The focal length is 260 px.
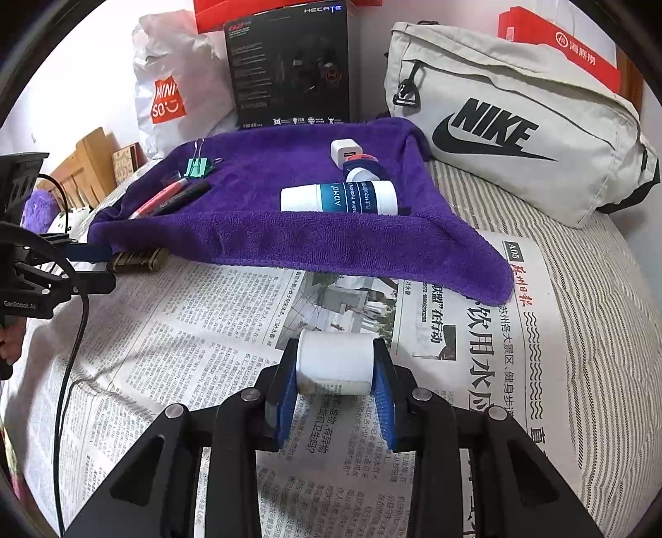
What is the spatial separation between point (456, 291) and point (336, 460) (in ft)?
0.383

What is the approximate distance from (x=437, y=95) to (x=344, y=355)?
288 mm

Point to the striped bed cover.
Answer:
[579,257]

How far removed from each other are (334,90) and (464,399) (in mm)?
417

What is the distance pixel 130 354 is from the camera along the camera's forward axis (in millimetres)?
122

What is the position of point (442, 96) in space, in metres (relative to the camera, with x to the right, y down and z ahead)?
(0.118, -0.206, 0.211)

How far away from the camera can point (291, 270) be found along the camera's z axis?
16.6cm

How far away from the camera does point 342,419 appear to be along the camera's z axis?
0.337ft

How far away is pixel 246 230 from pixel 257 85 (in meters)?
0.353

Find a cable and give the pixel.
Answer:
(68, 372)

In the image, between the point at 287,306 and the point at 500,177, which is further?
the point at 500,177

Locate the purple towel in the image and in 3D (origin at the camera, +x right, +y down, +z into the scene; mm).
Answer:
(315,240), at (-13, -24, 147)

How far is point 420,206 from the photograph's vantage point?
0.152 metres

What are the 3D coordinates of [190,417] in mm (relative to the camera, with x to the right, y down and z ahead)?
(-49, 45, 66)

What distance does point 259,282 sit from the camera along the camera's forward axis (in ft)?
0.528

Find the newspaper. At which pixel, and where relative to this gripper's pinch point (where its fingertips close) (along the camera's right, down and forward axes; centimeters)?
(199, 331), offset (-8.4, -0.6, 0.7)

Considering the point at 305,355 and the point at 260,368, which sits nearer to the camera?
the point at 305,355

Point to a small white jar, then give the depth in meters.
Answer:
(335, 360), 0.099 meters

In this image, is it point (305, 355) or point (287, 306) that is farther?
point (287, 306)

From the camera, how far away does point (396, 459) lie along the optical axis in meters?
0.087

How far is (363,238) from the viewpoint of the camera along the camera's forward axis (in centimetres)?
14.1

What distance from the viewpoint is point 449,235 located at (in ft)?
0.426
